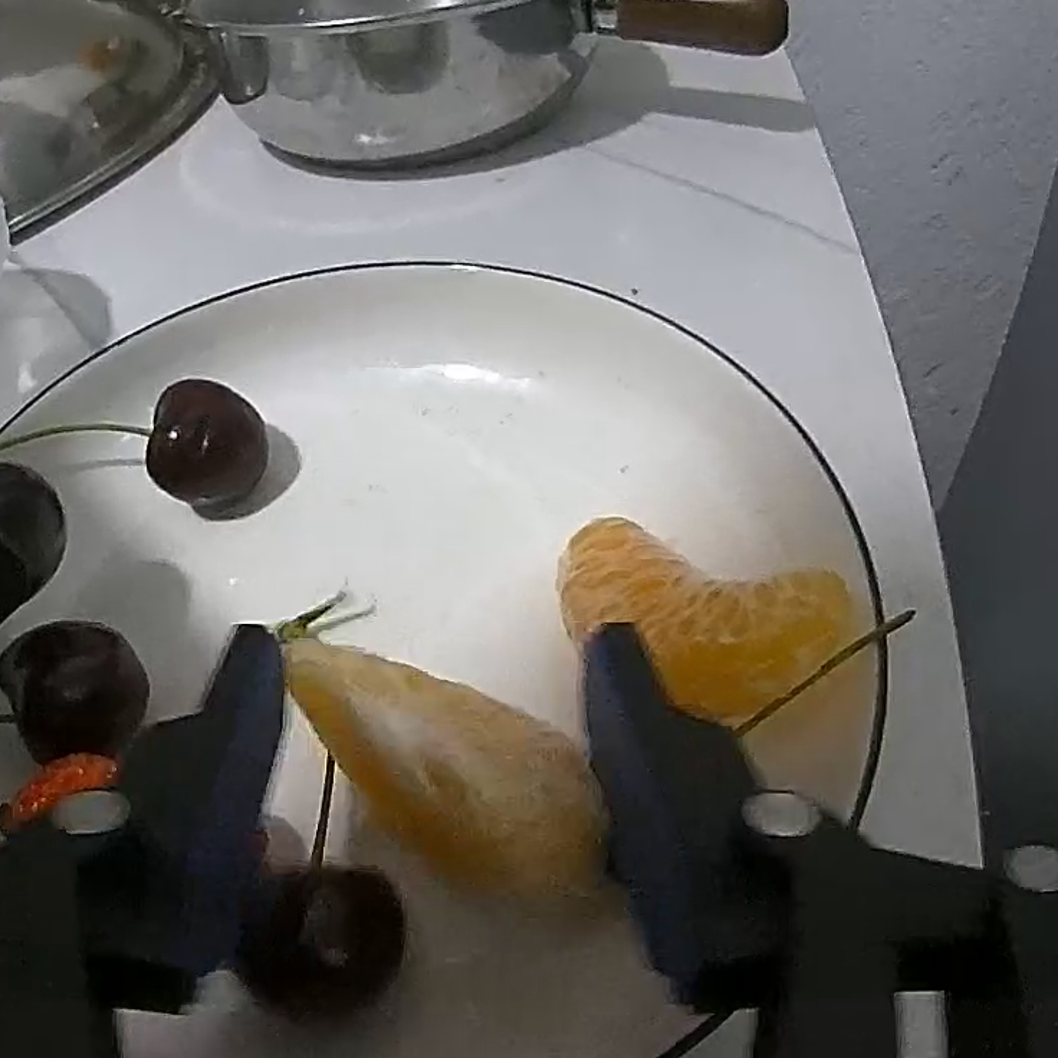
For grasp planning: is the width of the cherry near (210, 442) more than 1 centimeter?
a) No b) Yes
b)
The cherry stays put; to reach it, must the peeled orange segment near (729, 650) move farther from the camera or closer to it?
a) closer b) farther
b)
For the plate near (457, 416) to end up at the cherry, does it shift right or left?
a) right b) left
b)
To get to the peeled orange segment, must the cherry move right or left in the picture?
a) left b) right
b)
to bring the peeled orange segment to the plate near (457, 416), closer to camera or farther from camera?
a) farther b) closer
a)
